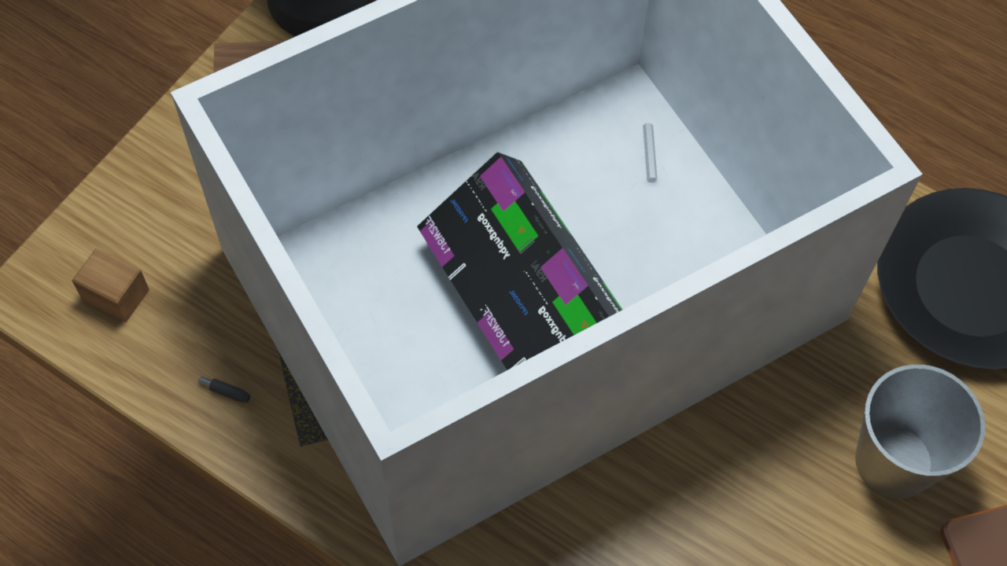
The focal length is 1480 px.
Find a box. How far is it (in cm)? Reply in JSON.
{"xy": [515, 262], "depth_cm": 110.7}
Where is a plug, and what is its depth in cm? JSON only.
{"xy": [225, 389], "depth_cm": 111.6}
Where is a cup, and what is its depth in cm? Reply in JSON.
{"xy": [917, 431], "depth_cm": 110.8}
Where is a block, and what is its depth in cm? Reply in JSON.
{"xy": [111, 284], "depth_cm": 112.5}
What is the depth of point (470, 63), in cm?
112.6
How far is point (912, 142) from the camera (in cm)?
205.4
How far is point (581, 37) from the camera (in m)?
1.181
